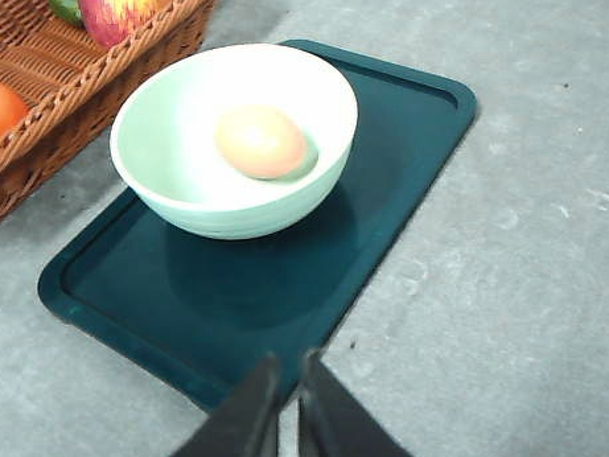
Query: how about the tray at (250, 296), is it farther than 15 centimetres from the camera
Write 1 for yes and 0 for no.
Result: 1
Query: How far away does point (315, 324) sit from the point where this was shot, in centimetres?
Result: 30.3 centimetres
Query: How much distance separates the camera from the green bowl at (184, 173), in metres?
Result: 0.360 metres
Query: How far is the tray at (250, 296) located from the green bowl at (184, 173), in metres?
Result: 0.091 metres
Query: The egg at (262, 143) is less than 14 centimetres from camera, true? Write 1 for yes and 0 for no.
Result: 0
